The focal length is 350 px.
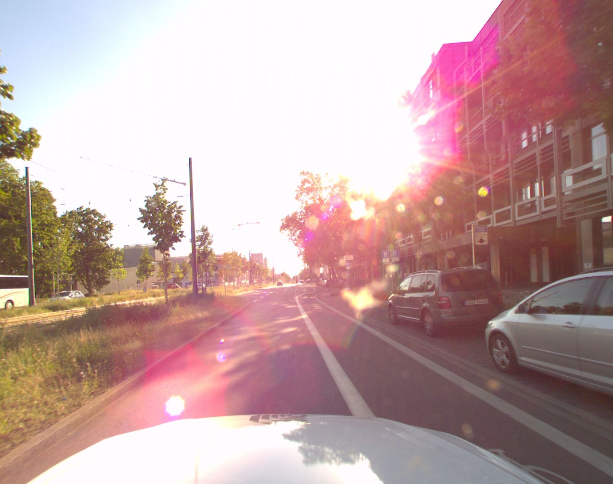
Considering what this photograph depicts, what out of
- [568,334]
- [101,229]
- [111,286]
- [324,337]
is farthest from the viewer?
[111,286]

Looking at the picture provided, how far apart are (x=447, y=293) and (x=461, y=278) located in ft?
1.66

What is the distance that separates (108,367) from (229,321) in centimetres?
782

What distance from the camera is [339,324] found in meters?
12.2

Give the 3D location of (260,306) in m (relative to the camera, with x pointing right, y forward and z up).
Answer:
(-2.95, 21.31, -3.98)

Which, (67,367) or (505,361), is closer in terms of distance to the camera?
(67,367)

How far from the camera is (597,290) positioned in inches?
170

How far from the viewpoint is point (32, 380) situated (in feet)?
15.4

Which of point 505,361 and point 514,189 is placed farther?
point 514,189

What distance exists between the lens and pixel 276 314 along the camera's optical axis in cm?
1609

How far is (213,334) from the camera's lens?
996cm

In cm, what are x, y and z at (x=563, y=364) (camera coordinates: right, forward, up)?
(317, 458, -152)

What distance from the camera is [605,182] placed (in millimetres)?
15040

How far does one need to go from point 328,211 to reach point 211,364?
41.6 metres

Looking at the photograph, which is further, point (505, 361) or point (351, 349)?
point (351, 349)

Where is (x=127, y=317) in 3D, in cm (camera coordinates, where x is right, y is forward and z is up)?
(-687, 1268, -285)

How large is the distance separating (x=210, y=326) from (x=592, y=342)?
9673 millimetres

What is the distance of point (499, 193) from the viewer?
2889cm

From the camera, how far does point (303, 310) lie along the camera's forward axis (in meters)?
18.1

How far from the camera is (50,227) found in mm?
41546

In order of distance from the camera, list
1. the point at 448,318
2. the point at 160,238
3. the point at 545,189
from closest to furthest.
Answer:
the point at 448,318 → the point at 160,238 → the point at 545,189

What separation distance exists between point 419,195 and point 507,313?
42.0 ft

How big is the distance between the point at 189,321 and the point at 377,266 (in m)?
49.6
